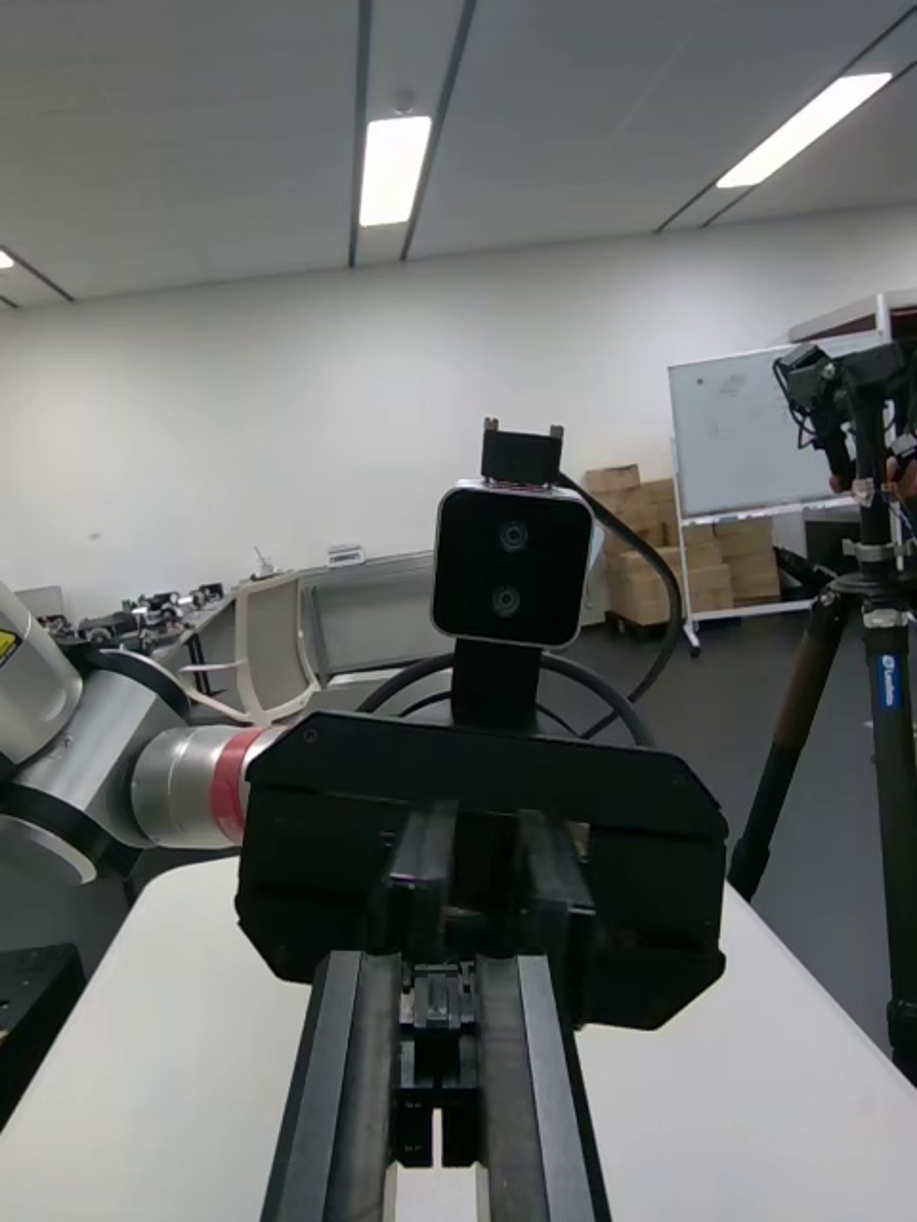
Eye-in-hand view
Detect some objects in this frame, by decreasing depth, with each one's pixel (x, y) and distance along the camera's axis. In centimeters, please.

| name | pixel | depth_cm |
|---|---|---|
| brown cardboard box | [598, 482] | 487.4 |
| brown cardboard box | [663, 489] | 487.4 |
| brown cardboard box | [755, 575] | 484.8 |
| brown cardboard box | [747, 537] | 482.2 |
| brown cardboard box | [694, 533] | 475.9 |
| whiteboard | [734, 428] | 441.6 |
| white mesh chair | [272, 669] | 298.3 |

